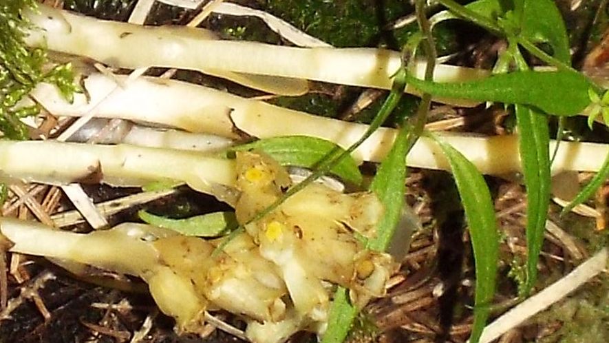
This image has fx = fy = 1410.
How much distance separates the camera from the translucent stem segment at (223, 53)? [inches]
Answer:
Around 10.4 inches.
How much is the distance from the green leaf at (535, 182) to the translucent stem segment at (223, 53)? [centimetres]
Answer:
Roughly 6.8 centimetres in a straight line.
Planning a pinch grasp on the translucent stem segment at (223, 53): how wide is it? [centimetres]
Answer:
Maybe 0.6 centimetres.
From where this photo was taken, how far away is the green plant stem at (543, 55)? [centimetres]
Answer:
I'd estimate 23.2 centimetres.
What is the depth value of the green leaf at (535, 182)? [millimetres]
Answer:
228 millimetres or so.
